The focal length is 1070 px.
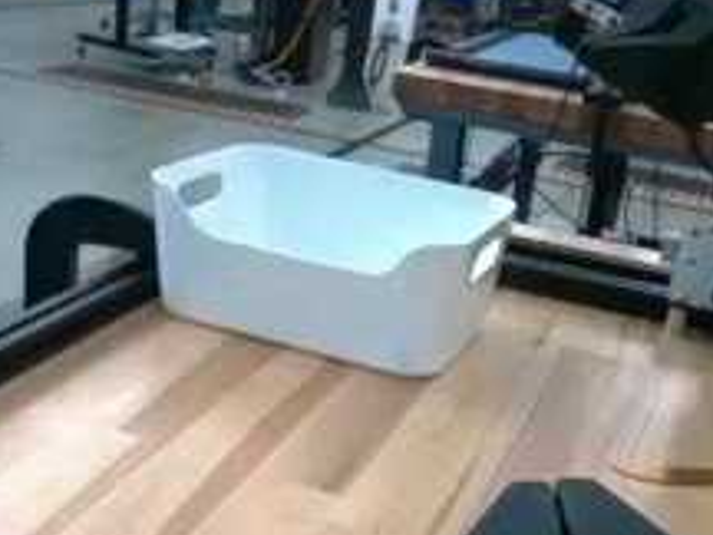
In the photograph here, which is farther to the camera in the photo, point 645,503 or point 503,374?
point 503,374

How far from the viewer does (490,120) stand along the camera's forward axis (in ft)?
6.09

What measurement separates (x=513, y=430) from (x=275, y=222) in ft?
0.80

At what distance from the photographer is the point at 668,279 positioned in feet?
2.56

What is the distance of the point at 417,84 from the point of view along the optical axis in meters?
1.89

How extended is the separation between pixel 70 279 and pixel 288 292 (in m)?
0.18

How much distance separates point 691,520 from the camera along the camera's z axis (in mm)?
476

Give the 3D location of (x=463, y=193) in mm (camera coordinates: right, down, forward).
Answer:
(70, -46, 681)

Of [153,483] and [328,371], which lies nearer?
[153,483]

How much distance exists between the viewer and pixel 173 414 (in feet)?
1.73

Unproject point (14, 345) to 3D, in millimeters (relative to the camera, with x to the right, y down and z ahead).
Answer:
(-169, 40, 553)

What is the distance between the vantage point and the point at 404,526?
45.0cm

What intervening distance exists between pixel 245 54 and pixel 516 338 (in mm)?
5235

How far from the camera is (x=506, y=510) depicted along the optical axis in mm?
95

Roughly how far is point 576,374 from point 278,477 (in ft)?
0.73

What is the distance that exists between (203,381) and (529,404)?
17.7 centimetres

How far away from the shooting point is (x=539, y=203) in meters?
2.96

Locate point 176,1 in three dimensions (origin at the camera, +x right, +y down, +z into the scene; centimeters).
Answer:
(-89.2, -133.8, 566.9)

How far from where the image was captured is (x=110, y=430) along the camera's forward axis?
1.659 feet

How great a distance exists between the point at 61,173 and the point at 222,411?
12.596 ft
